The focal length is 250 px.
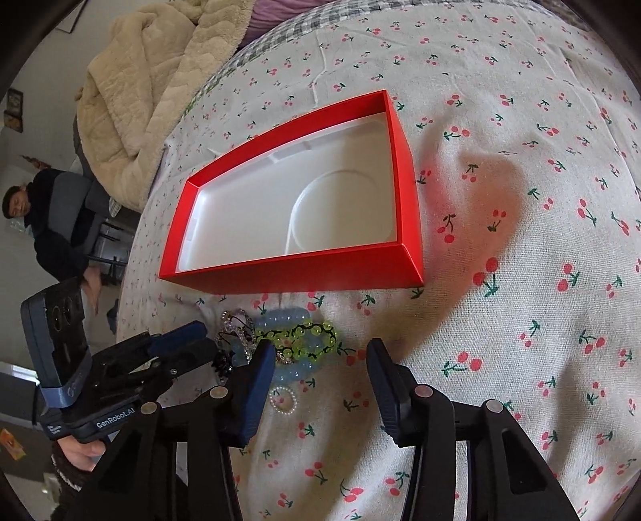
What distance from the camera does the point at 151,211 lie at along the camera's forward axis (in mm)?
374

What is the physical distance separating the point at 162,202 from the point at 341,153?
37.4 cm

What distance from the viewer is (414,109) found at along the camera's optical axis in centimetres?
14.9

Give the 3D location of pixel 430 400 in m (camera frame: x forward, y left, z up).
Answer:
(0.070, -0.037, -0.040)

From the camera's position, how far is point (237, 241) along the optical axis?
15.1cm

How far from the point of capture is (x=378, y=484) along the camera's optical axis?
0.321ft

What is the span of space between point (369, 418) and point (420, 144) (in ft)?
0.580

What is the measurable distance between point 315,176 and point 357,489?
0.172 meters

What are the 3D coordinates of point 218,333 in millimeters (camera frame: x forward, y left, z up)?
(194, 87, -44)

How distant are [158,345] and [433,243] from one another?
0.710 ft

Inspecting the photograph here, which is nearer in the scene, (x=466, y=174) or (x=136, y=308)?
(x=466, y=174)

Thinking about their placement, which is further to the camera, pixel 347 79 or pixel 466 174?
pixel 347 79

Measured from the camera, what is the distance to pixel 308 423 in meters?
0.133

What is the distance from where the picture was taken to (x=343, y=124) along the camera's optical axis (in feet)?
0.397

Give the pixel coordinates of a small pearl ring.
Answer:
(283, 401)

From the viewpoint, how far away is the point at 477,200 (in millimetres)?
110

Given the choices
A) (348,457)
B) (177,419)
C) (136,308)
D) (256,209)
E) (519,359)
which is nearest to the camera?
(177,419)

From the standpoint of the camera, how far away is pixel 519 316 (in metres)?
0.084

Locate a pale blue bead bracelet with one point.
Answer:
(281, 321)
